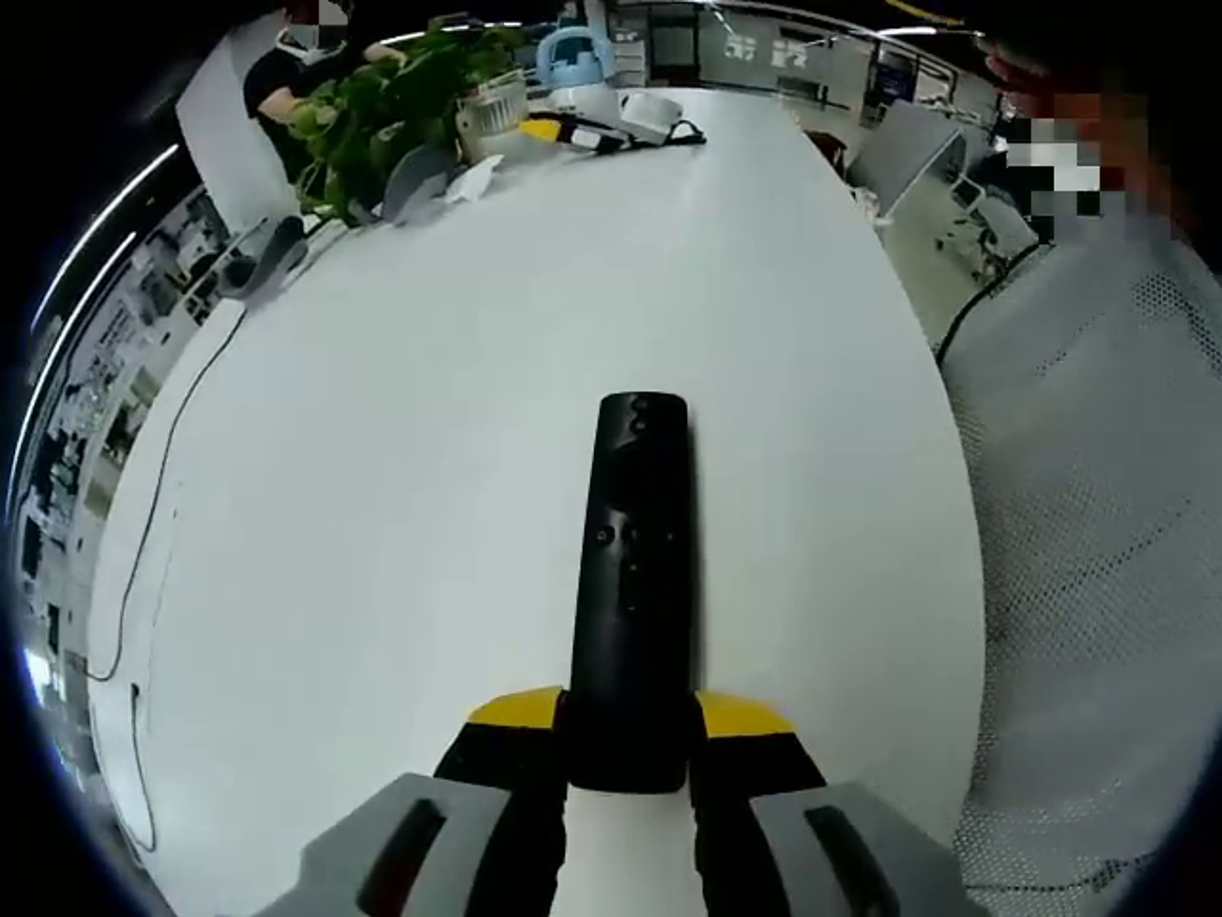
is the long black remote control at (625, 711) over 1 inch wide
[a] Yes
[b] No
a
